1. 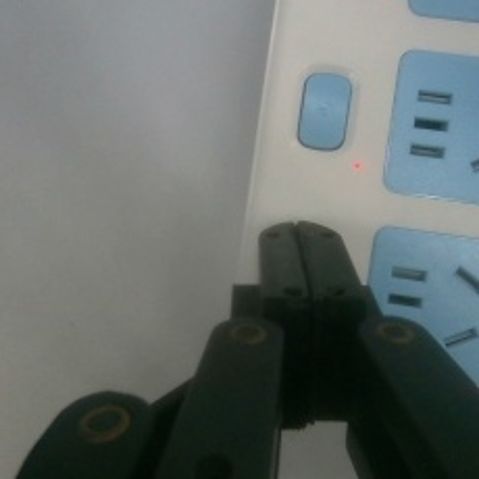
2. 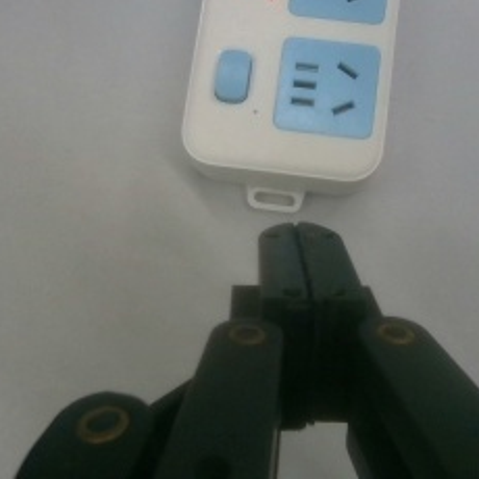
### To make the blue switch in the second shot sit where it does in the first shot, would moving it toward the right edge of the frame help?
Yes

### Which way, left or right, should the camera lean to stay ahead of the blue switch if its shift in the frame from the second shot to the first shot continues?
Right

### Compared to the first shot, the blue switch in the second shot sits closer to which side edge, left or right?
Left

